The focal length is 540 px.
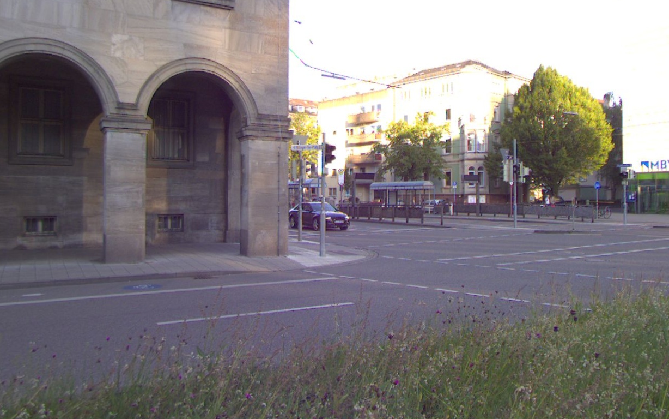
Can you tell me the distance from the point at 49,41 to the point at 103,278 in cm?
547

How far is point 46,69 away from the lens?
15.3 metres

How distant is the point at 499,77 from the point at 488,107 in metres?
4.76

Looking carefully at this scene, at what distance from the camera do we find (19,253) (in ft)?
44.9

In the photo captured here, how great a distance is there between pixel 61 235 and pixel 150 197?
8.74ft

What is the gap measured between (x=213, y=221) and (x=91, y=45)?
6.84m

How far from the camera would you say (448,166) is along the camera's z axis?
214ft

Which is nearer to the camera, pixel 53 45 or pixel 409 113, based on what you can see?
pixel 53 45

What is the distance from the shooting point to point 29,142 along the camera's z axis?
15472 millimetres

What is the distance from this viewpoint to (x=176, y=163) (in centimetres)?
1719

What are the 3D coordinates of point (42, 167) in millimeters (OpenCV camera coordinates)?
(-8326, -1168, 15387)

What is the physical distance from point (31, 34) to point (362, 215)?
2580cm

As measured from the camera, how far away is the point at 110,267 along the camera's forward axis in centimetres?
1196

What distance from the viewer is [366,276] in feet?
37.0

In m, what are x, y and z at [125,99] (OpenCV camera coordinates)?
(-5.15, -2.60, 13.18)

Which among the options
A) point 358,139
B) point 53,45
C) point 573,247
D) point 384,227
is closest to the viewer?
point 53,45

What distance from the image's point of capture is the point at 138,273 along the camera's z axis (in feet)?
38.5

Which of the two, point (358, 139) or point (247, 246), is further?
point (358, 139)

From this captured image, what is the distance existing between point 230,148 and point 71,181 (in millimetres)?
4850

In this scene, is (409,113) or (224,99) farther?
(409,113)

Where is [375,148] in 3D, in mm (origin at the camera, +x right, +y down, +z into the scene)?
(4944, -7101, 64174)

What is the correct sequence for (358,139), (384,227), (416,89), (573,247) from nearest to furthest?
(573,247)
(384,227)
(416,89)
(358,139)

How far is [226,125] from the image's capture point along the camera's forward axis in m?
17.8
